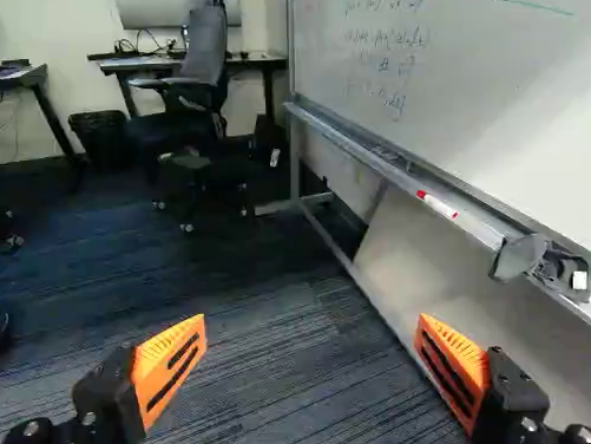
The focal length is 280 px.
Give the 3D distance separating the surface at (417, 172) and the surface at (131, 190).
Straight line: 2.06m.
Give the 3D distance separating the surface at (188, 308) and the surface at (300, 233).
Straight line: 0.76m.
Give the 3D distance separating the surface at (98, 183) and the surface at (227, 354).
Straight line: 1.90m.
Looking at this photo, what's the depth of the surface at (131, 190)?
Its depth is about 2.15m.
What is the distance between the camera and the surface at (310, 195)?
About 1.90m.
